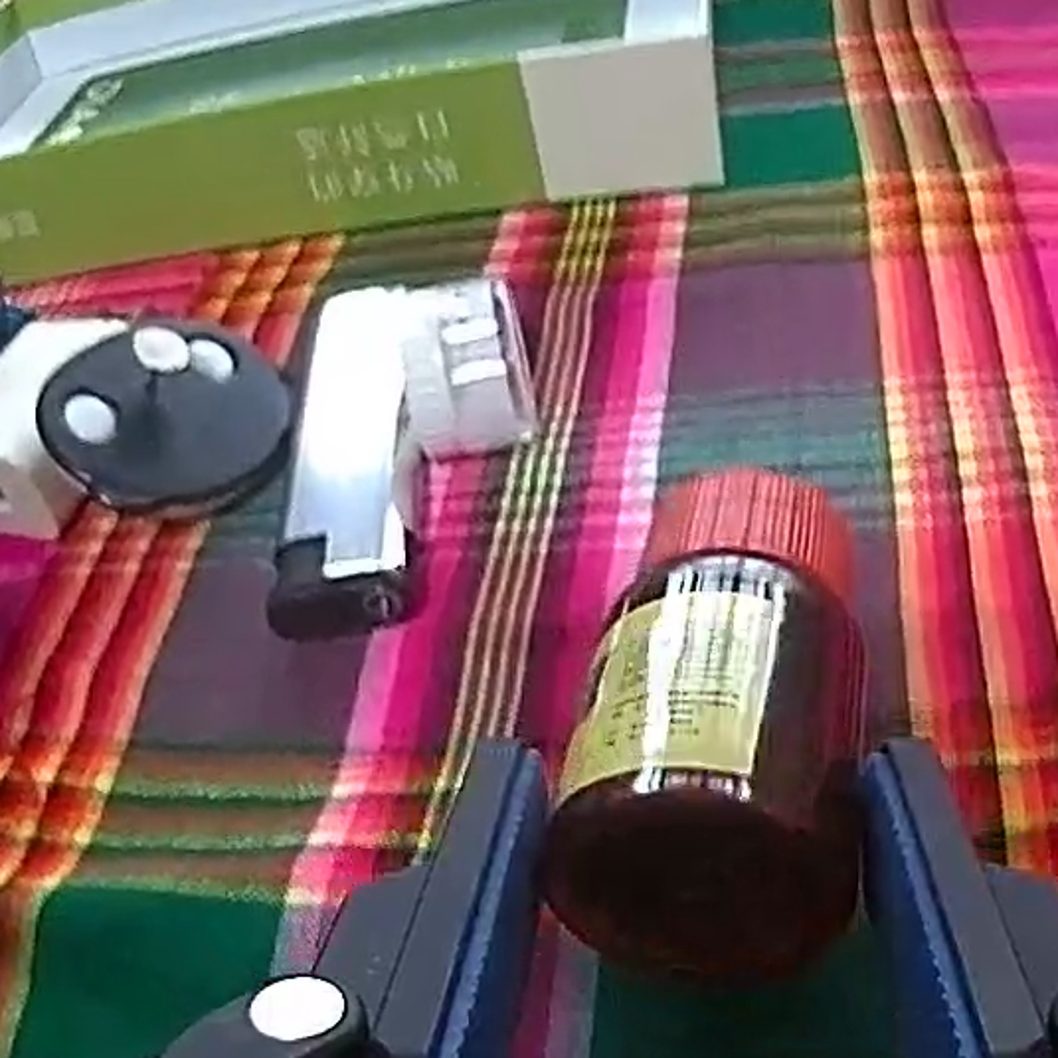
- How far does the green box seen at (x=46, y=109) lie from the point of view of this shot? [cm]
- 34.8 cm.
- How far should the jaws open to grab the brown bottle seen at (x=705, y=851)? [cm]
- 2.8 cm.
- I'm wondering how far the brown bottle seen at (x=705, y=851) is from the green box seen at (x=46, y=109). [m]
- 0.355 m.
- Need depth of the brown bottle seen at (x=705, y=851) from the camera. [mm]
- 109 mm.
